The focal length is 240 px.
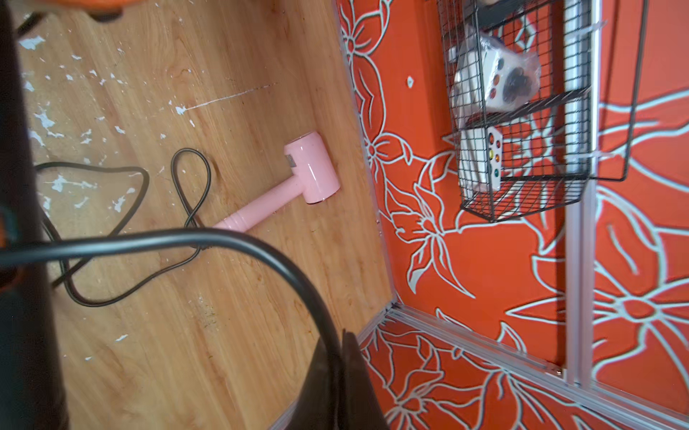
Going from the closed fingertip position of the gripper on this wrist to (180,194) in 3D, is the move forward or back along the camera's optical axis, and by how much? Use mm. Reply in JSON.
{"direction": "forward", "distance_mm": 254}

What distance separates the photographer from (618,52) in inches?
12.42

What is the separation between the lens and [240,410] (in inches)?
16.58

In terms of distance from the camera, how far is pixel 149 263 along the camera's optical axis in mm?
333

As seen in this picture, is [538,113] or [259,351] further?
[259,351]

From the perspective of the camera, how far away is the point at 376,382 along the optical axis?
55.8 cm

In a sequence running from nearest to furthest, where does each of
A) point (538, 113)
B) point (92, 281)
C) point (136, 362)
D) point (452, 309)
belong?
1. point (92, 281)
2. point (136, 362)
3. point (538, 113)
4. point (452, 309)

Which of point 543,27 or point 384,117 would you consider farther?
point 384,117

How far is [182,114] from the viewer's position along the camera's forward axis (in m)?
0.352

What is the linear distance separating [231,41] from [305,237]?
34.5cm

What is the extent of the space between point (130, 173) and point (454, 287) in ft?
2.191

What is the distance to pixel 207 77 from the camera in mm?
372

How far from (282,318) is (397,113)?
1.555 feet

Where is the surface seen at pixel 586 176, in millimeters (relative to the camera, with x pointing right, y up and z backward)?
(379, 46, -365)

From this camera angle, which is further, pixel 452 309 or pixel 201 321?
pixel 452 309

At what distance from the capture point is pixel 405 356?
60.2 centimetres

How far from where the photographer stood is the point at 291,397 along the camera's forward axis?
0.489 metres

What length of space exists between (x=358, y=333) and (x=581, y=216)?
50.0 centimetres

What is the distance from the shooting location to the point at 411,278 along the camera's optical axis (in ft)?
2.254

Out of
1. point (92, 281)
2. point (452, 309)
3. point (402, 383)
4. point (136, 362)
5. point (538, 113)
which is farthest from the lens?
point (452, 309)

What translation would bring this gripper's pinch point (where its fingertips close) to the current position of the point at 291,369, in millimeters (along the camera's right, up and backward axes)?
(-92, -251, -391)

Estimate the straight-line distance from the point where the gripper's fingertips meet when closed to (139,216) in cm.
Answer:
35.3

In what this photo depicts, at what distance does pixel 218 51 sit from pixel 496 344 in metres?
0.791

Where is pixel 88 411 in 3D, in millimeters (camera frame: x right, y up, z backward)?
(-307, -234, -299)

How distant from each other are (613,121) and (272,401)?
70.3 cm

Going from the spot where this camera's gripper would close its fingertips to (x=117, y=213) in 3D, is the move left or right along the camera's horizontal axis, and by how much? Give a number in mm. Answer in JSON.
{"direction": "left", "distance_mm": 282}

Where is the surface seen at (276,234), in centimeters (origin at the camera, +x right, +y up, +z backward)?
(-11.5, -4.4, -45.6)
